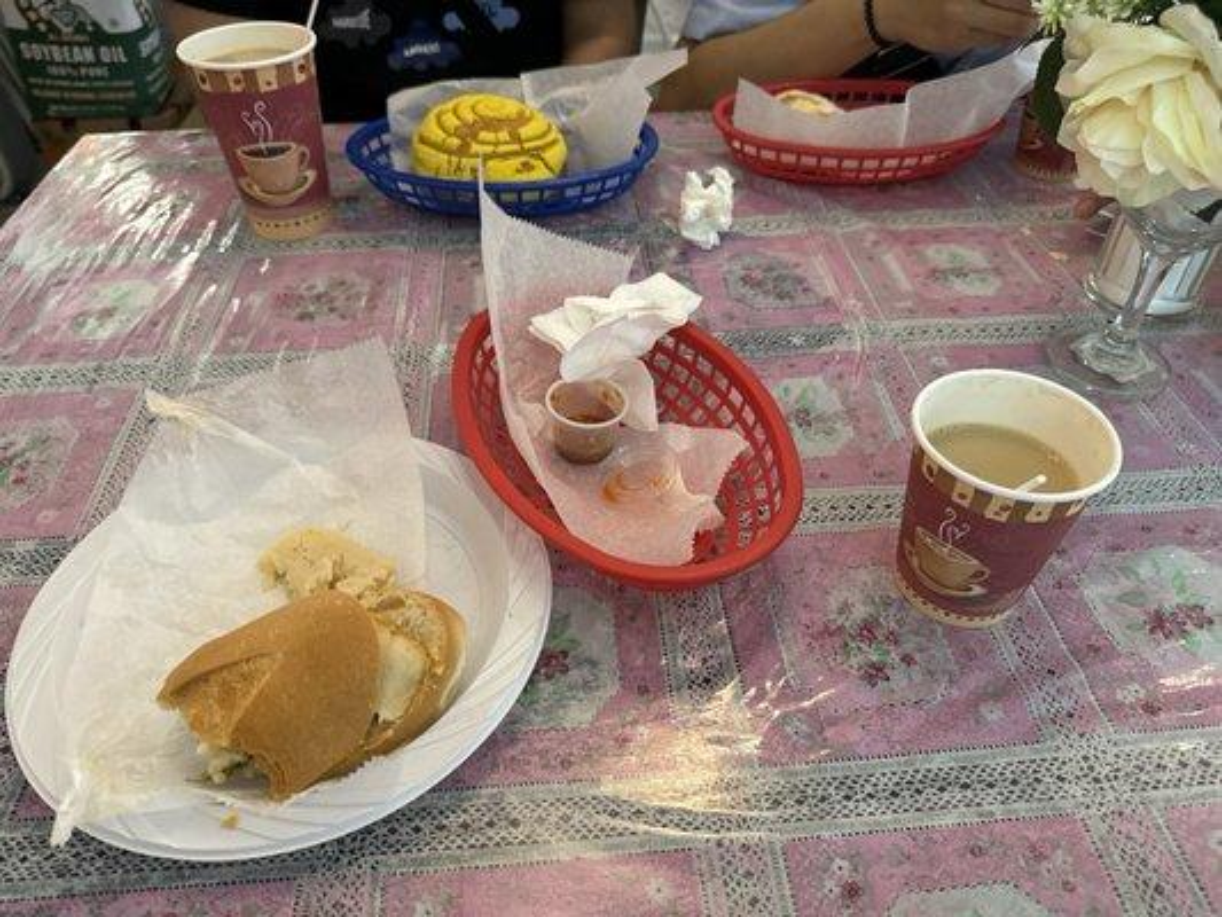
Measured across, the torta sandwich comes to 0.09 m.
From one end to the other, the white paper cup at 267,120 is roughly 0.14 m.
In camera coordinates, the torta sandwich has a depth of 0.46 m.
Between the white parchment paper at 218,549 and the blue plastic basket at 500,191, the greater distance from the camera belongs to the blue plastic basket.
